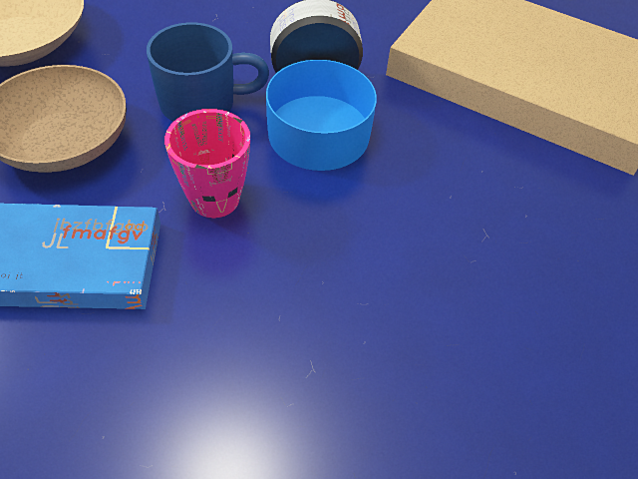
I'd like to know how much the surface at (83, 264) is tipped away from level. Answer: 0 deg
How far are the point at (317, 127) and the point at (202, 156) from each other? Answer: 12 centimeters
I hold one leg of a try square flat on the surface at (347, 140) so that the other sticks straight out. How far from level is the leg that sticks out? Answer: 1 deg
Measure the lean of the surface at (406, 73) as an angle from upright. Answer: 0 deg
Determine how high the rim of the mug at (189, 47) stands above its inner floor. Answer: 6 centimeters
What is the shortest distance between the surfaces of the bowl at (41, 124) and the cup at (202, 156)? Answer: 6 centimeters
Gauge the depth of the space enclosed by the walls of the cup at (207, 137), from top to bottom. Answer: 7 centimeters
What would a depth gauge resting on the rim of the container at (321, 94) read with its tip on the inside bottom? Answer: 4 centimeters
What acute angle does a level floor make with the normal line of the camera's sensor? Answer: 53 deg
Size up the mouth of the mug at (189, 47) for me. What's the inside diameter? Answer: 7 centimeters
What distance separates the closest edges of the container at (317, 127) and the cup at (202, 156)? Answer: 4 centimeters
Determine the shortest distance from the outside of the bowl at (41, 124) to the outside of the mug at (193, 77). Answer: 3 centimeters
